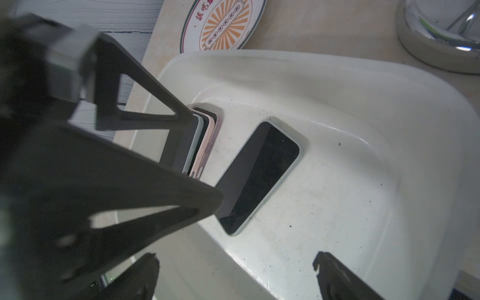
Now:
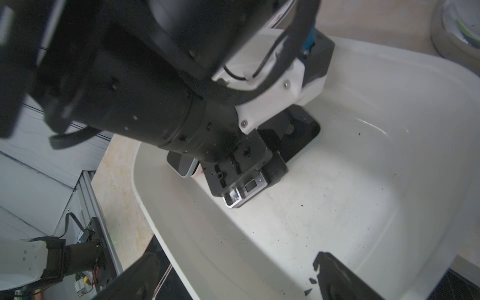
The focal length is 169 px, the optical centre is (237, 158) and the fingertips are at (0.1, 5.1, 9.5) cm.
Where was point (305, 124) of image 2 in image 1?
[285, 145]
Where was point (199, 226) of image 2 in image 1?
[189, 258]
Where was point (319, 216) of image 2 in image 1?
[309, 237]
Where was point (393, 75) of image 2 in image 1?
[361, 85]
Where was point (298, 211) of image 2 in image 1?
[287, 233]
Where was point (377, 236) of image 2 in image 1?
[371, 255]
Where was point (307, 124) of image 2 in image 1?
[287, 145]
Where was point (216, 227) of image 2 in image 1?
[207, 257]
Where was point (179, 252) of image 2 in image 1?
[163, 288]
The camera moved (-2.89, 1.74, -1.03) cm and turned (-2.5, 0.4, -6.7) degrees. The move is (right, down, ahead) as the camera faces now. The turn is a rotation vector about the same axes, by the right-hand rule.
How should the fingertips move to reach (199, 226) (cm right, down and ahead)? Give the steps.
In image 1: (189, 258)
Lens distortion: small
With the camera's turn undone = (189, 258) rotated by (2.5, -0.4, 6.7) degrees = (178, 242)
Shift in x = 178 - 199 = -21 px
Pixels from centre = 178 - 237 = -59 px
Depth = (focal length · move right - pixels from centre · move ahead) / shift = (169 · (-2.89) - (-59) · (-1.03)) / (-21) = (-488.41 - 60.77) / (-21) = -549.18 / (-21) = 26.2 cm
Right of the camera ≈ -5.8 cm
Down from the camera ≈ 9.8 cm
Offset = (right, down, depth) - fingertips = (-5.8, 9.8, 26.2) - (0.1, 5.1, 9.5) = (-5.9, 4.7, 16.7) cm
Between the fingers? no
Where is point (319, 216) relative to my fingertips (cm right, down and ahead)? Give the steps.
In image 1: (309, 237)
Lens distortion: small
With the camera's turn undone = (309, 237) rotated by (2.5, -0.4, 6.7) degrees = (297, 236)
Shift in x = 297 - 319 = -22 px
Pixels from centre = 297 - 237 = 60 px
Depth = (focal length · move right - pixels from centre · move ahead) / shift = (169 · (-2.89) - 60 · (-1.03)) / (-22) = (-488.41 - (-61.8)) / (-22) = -426.61 / (-22) = 19.4 cm
Right of the camera ≈ 9.5 cm
Down from the camera ≈ 6.2 cm
Offset = (right, down, depth) - fingertips = (9.5, 6.2, 19.4) - (0.1, 5.1, 9.5) = (9.4, 1.1, 9.9) cm
Between the fingers? no
